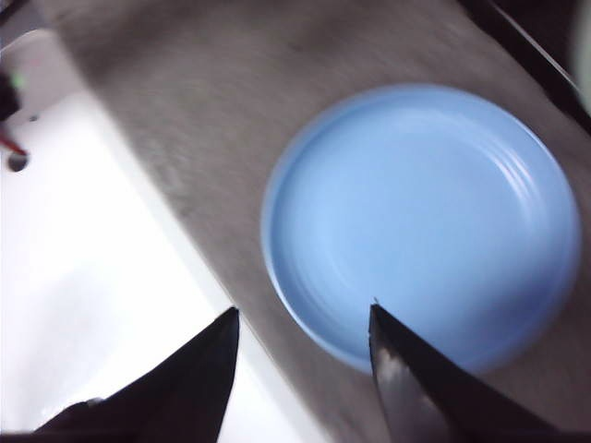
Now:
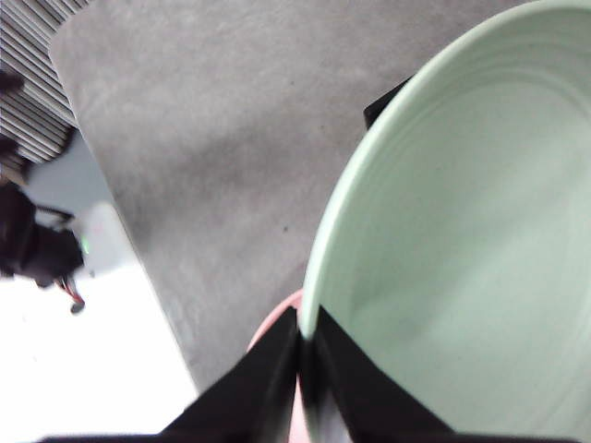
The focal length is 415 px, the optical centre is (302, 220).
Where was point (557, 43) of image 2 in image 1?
out of view
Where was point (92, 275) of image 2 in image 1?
[34, 118]
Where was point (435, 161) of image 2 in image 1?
out of view
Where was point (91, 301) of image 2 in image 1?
[35, 147]
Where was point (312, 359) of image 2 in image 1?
on the gripper
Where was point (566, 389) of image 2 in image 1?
out of view
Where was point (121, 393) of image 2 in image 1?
[89, 253]
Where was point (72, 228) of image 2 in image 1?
out of view
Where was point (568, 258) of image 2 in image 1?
out of view
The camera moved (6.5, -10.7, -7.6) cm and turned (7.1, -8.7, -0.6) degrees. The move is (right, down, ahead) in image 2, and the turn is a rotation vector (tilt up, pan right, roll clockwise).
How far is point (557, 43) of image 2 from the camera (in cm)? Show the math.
Same point in image 1: out of view, so can't triangulate
Depth by eye ≈ 14.7 cm
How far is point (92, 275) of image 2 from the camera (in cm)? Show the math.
Same point in image 1: (34, 118)
Lens distortion: small
Without the rotation = (34, 118) rotated by (-7.1, 8.7, 0.6) degrees = (121, 175)
Shift in y = 175 - 275 = -100 px
Pixels from centre = 175 - 220 = -45 px
Depth = (focal length * move down - pixels from centre * move ahead) / shift = (415 * (-10.7) - (-45) * (-7.6)) / (-100) = (-4440.5 - 342) / (-100) = -4782.5 / (-100) = 47.8 cm
